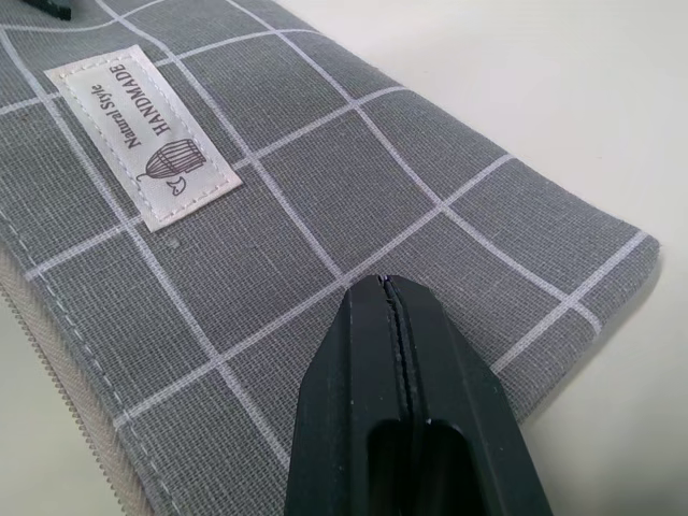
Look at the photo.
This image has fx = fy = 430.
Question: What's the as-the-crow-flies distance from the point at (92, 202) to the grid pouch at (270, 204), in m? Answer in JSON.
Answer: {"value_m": 0.043}

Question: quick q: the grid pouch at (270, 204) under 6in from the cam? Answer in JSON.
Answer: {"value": true}

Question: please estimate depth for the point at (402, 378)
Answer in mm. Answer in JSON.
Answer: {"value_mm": 64}

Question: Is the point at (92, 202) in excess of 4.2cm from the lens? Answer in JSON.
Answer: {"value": true}

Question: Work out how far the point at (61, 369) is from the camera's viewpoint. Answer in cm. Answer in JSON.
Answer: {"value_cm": 8.8}

